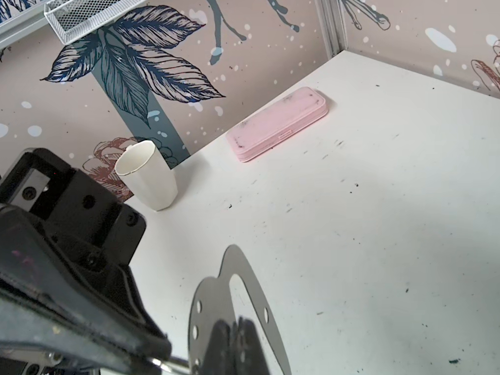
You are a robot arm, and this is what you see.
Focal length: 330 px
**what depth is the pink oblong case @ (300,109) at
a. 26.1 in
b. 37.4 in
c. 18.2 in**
a

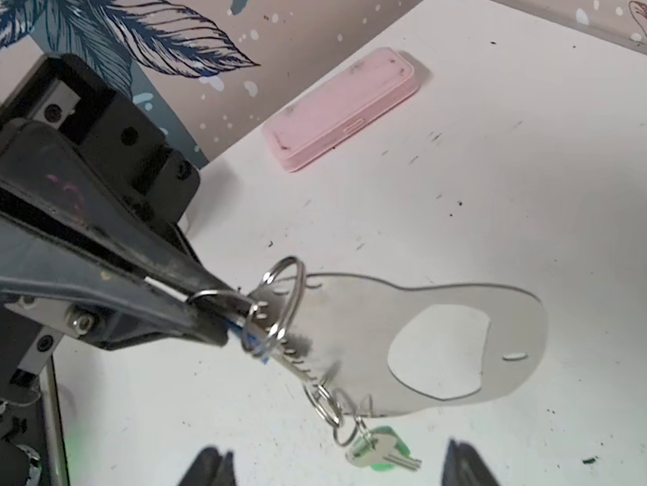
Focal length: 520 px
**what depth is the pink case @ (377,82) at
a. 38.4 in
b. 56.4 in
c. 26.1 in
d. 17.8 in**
c

